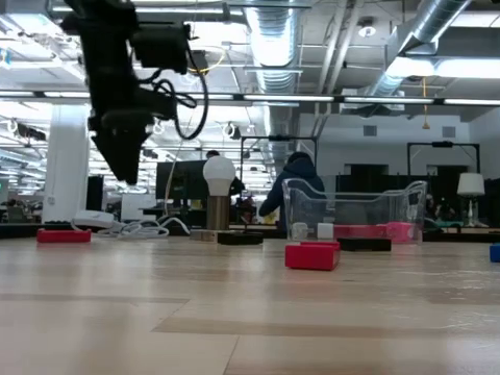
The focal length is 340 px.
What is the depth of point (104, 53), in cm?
43.0
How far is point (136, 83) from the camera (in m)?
0.46
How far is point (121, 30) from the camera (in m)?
0.44
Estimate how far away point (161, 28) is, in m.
0.45
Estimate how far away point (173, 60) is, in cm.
46.4
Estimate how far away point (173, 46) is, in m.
0.45
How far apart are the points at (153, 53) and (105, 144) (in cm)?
13.6
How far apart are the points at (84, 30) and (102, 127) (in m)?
0.14
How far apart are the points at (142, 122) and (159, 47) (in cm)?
11.6
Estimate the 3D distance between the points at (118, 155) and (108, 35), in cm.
15.1
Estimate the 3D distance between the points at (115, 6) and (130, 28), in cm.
2.9
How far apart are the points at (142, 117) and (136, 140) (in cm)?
4.7
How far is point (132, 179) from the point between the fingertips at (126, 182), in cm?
4.0
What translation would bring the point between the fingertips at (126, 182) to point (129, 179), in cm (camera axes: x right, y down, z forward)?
2.0, -0.4, -3.5
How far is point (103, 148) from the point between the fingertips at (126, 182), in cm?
6.5
